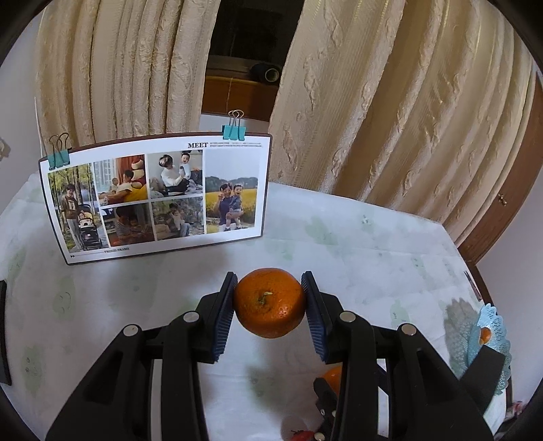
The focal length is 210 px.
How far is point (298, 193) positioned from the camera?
0.370 metres

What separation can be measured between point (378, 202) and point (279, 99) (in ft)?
1.672

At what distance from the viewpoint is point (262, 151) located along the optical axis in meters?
0.245

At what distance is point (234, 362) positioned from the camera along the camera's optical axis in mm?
174

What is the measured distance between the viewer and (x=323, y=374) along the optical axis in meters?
0.179

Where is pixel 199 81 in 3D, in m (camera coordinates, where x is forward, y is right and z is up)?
(0.400, -0.170, 0.347)

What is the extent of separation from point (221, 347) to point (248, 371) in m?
0.134

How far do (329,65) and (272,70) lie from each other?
15.1cm

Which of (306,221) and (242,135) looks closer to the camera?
(242,135)

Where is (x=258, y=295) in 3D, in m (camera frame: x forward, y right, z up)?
(0.099, -0.005, -0.035)

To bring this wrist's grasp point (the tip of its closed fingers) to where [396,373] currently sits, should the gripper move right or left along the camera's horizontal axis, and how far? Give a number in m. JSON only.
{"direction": "right", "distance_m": 0.047}

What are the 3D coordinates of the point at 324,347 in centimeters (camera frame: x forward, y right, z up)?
(6.8, 2.1, -4.8)

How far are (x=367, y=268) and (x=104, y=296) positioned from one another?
1.227 feet

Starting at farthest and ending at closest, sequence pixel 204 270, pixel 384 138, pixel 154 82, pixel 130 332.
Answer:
pixel 384 138
pixel 154 82
pixel 204 270
pixel 130 332

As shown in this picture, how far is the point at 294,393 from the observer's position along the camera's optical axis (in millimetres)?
160

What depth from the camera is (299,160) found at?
0.593 metres

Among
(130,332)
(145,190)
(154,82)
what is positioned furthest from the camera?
(154,82)

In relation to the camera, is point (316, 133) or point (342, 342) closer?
point (342, 342)

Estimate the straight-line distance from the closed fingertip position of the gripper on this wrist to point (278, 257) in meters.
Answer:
0.156

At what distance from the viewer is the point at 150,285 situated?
21.0cm

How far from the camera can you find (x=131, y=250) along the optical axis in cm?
22.2

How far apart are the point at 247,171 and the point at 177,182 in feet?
0.279

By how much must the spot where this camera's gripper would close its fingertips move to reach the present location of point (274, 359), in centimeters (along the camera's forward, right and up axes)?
(5.5, 0.6, -10.7)

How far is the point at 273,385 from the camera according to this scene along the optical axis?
0.535 feet

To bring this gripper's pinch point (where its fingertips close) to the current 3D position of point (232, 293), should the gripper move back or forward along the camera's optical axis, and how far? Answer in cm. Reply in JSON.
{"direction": "back", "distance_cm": 2.3}

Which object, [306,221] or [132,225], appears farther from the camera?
[306,221]

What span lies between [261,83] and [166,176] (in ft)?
1.444
